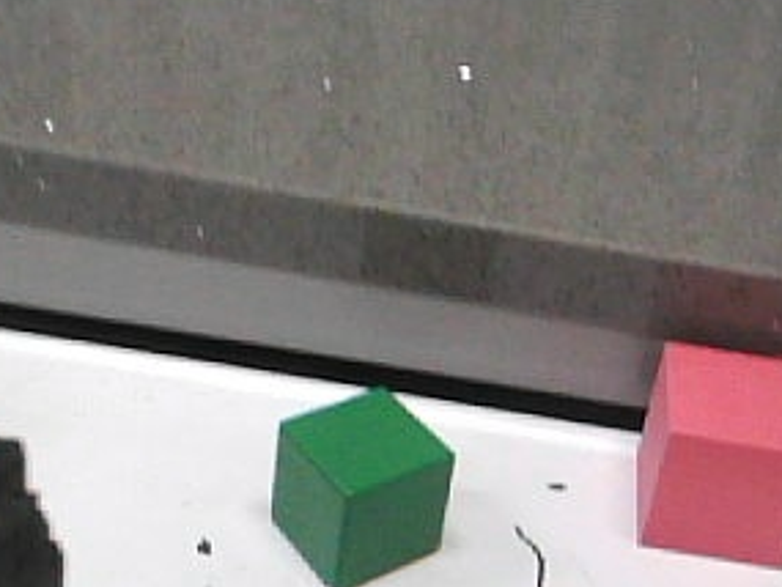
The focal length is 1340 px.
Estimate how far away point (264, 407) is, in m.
0.580
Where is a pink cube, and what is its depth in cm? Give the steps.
Pixel: (728, 459)
Edge pixels: (714, 556), (748, 356)
Apparent size = sqrt((748 - 714)^2 + (556 - 356)^2) = 203 px
True size ≈ 8.1 cm
Distance from the camera = focal length * true size / apparent size = 1340 * 8.1 / 203 = 53.5 cm
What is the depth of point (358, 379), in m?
0.604
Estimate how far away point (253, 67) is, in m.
0.652
